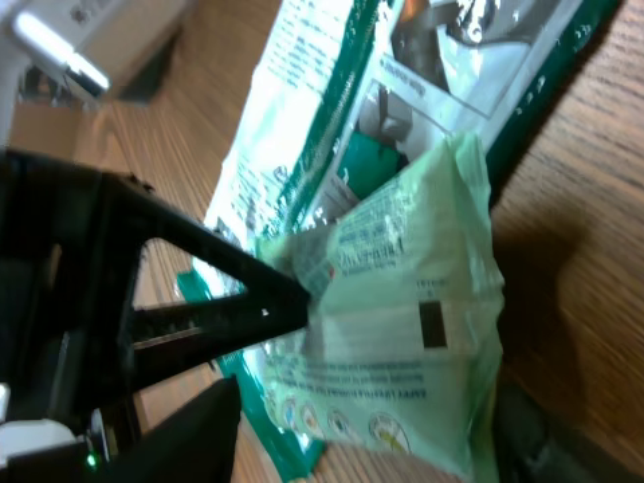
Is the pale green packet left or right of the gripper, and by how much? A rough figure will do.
Right 3 mm.
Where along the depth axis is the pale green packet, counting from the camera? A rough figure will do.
115 mm.
